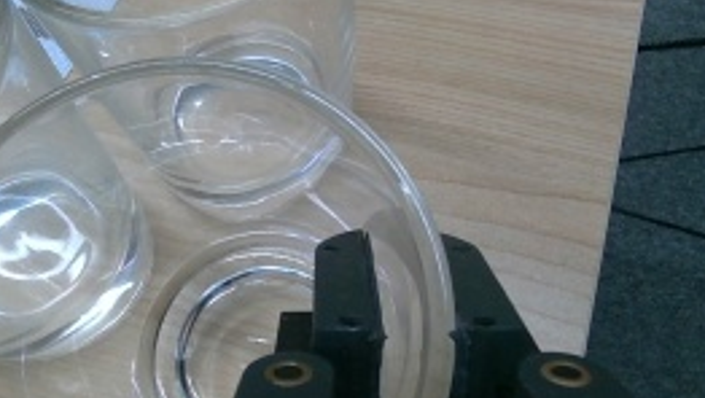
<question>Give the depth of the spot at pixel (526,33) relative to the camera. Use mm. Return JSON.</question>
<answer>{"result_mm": 204}</answer>
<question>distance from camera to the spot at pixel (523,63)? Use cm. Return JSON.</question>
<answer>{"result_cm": 19.9}</answer>
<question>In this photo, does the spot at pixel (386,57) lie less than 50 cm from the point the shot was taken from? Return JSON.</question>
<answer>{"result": true}</answer>
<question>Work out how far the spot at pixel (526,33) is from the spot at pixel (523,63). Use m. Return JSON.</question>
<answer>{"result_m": 0.013}</answer>
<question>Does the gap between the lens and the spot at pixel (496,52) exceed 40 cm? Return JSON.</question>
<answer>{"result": false}</answer>
